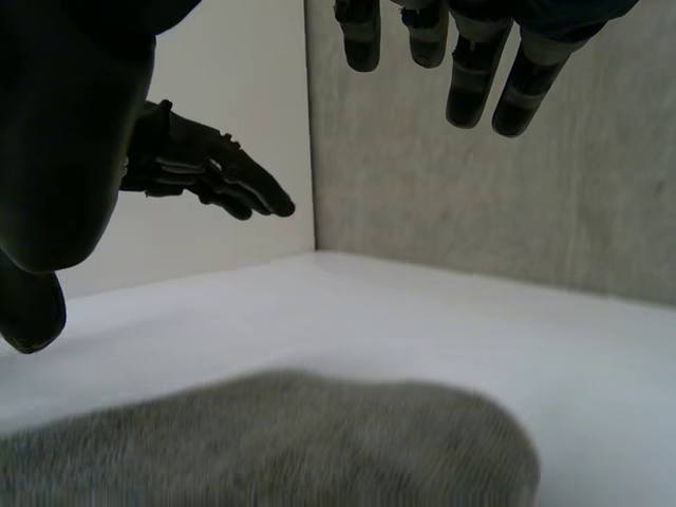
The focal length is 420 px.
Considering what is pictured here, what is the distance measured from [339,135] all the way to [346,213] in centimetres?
17.3

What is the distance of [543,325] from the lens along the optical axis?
0.477 metres

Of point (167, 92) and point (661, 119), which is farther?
point (167, 92)

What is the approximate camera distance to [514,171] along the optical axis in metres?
0.639

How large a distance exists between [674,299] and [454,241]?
31.8 cm

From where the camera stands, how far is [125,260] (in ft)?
2.418

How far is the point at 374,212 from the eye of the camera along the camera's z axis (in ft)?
2.869

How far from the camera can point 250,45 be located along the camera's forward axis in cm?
84.9

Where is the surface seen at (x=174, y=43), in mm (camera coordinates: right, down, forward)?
(-291, -376, 753)

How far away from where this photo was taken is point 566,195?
0.589m

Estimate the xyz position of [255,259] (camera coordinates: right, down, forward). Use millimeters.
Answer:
(-172, 20, 907)

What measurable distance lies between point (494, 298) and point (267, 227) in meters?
0.520

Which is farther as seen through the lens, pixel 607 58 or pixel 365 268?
pixel 365 268

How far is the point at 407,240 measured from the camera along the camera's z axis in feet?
2.693

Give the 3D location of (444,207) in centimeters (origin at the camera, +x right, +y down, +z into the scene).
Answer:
(19.6, -7.6, 74.4)

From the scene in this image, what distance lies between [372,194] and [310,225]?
0.653 ft

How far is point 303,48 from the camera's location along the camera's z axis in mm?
935

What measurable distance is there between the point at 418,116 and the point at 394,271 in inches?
11.26

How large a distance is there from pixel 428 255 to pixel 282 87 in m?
0.484

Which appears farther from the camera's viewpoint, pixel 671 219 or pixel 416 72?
pixel 416 72

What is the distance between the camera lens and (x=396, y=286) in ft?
2.187
